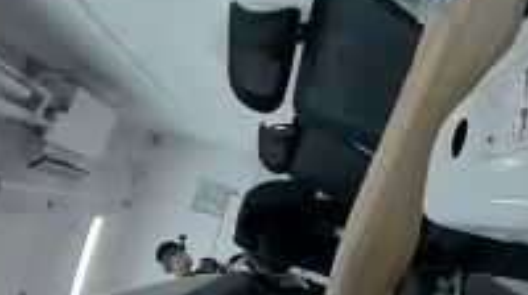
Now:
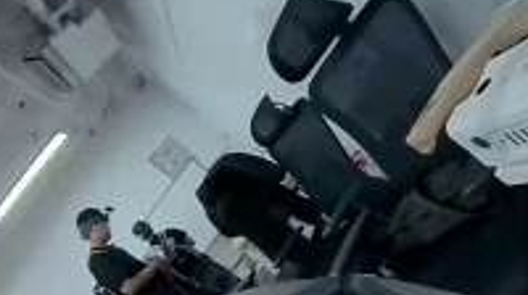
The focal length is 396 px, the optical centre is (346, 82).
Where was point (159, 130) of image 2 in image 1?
[190, 176]
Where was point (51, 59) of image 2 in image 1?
[55, 154]
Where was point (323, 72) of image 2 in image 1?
[301, 85]
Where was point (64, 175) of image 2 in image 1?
[118, 251]
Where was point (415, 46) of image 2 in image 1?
[385, 20]
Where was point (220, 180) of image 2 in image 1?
[252, 219]
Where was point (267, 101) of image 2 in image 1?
[265, 128]
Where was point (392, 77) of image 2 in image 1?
[374, 67]
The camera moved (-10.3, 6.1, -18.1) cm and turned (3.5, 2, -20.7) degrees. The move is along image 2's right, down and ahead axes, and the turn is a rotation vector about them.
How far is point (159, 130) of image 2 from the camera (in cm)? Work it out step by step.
In image 1: (190, 176)
Lens distortion: too large to triangulate
Depth by eye ≈ 517.3 cm
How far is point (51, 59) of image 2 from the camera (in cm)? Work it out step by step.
In image 1: (55, 154)
Lens distortion: too large to triangulate
Depth by eye ≈ 311.5 cm
